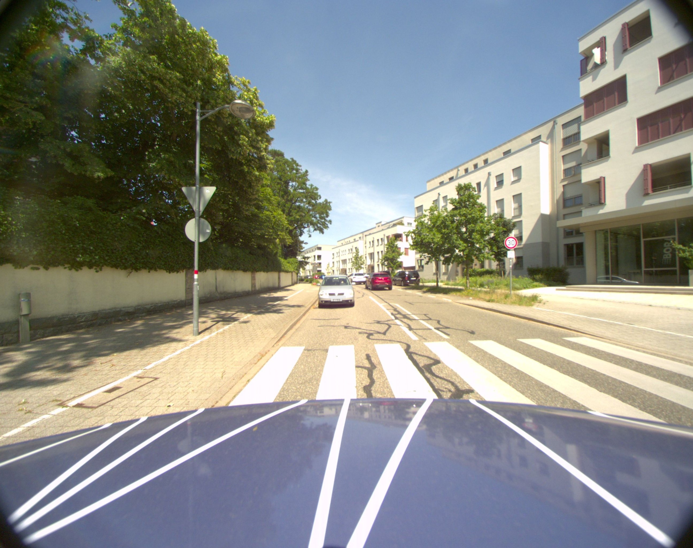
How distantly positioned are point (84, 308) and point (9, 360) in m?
1.94

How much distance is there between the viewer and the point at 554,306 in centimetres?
980

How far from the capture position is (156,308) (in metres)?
8.55

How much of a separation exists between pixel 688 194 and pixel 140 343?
2386cm

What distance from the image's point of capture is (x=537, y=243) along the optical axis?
24.2m

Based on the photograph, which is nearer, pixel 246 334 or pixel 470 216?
pixel 246 334

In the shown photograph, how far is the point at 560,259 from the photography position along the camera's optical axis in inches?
930

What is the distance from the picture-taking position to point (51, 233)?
5638 millimetres

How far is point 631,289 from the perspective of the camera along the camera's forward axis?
39.8 ft

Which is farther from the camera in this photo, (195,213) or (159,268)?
(159,268)

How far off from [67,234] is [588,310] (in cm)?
1581

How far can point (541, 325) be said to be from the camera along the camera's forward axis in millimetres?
6730

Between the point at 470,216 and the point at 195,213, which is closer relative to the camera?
the point at 195,213

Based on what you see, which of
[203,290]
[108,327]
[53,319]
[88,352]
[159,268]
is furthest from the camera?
[203,290]

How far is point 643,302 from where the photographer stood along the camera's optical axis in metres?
9.97

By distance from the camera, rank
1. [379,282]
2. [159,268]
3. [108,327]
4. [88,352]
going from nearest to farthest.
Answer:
[88,352], [108,327], [159,268], [379,282]

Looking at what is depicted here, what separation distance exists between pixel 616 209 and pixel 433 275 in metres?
22.4

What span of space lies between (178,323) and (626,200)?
76.9 ft

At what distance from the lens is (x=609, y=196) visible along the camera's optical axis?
49.0 feet

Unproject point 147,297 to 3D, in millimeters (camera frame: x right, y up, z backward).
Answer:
(-6823, -698, -8293)

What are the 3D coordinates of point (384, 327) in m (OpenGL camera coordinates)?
(1.09, -1.50, -7.27)

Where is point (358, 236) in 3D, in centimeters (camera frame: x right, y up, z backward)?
(308, 1173, -7083)

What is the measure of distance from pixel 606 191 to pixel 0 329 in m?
26.1
